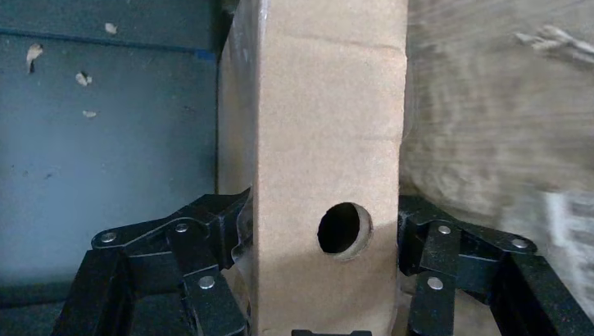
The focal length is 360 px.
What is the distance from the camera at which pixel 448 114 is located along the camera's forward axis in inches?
5.68

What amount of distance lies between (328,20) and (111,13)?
0.627 feet

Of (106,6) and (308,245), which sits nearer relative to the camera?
(308,245)

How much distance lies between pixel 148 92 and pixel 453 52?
203 mm

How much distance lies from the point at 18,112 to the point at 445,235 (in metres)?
0.263

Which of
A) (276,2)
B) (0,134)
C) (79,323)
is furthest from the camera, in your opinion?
(0,134)

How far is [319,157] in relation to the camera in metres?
0.115

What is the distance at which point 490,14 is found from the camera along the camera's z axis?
12.8 cm

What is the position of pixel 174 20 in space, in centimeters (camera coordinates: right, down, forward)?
(-8.6, -10.4, 25.0)

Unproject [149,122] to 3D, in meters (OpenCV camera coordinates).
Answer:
(-0.107, -0.033, 0.257)

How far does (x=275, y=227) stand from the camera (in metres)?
0.113

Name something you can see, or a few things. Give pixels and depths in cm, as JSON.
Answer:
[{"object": "small cardboard box", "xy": [324, 115], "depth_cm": 11.4}]

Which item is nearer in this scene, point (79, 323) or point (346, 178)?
point (79, 323)

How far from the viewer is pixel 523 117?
0.119 metres

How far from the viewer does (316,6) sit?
0.111 m

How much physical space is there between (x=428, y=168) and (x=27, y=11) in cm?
25.3

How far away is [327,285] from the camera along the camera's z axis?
0.119 meters

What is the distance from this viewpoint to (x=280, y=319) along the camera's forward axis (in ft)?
0.378
